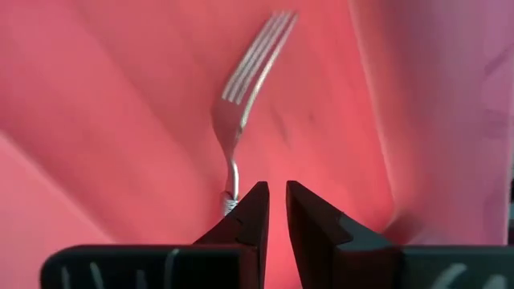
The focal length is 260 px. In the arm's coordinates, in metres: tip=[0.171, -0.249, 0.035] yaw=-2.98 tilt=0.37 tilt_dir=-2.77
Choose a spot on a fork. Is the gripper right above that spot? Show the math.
Fork: at (230, 109)
Where the gripper would land: (249, 161)
Gap right in the image ≈ -0.010 m
Gap up in the image ≈ 0.029 m
Image right, in the arm's axes = (cos(yaw), sin(yaw)) = (cos(-2.98), sin(-2.98)) = (-0.987, -0.161)
Image up, in the arm's axes = (-sin(yaw), cos(yaw)) = (0.161, -0.987)
Move = gap right × image right + gap up × image up = -0.010 × (-0.987, -0.161) + 0.029 × (0.161, -0.987) = (0.015, -0.027) m
Target = tip + move = (0.171, -0.249) + (0.015, -0.027) = (0.186, -0.276) m
Distance to move = √(0.015² + (-0.027)²) = 0.031 m
Lined up (within 0.02 m)? 0.031 ≥ 0.02, so no
